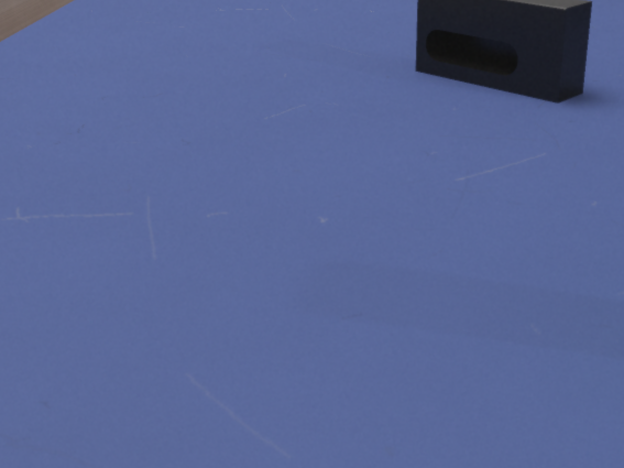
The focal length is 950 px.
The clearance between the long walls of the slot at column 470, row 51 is 0.6 inches.
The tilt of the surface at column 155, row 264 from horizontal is 0 degrees.
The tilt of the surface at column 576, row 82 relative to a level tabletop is 90 degrees.
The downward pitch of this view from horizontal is 24 degrees.
